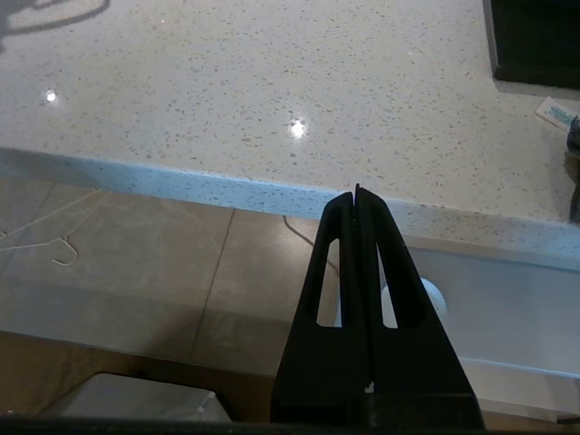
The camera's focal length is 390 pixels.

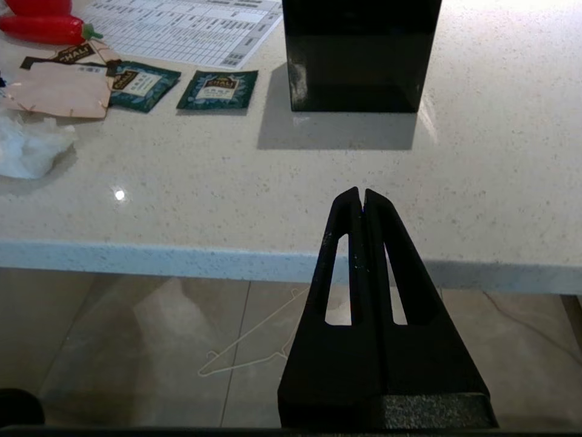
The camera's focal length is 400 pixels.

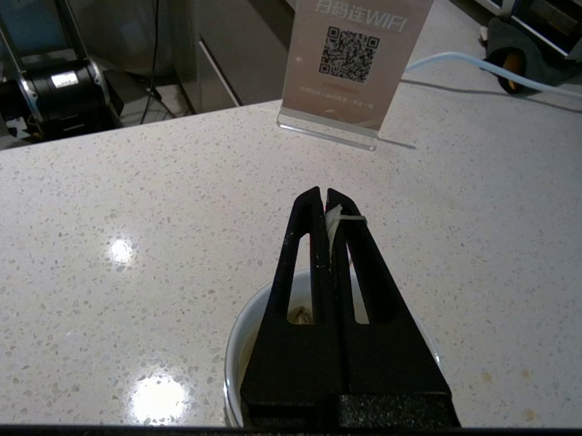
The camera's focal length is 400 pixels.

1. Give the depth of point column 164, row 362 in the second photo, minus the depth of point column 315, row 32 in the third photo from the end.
85.1 cm
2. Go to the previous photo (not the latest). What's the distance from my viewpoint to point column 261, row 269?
around 29.5 cm
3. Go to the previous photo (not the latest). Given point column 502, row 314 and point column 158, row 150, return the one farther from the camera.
point column 502, row 314
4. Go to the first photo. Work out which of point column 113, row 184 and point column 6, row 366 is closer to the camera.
point column 113, row 184
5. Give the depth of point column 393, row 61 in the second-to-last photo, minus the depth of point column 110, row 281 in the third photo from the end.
-82.2 cm
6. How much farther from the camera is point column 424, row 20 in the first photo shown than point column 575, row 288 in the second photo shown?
4.6 cm
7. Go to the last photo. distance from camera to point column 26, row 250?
around 26.7 cm
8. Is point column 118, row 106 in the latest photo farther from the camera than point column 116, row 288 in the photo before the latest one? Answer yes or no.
no
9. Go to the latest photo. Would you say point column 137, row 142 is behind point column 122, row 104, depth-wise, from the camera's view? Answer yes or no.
no
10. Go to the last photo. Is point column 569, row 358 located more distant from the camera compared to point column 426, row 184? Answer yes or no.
no
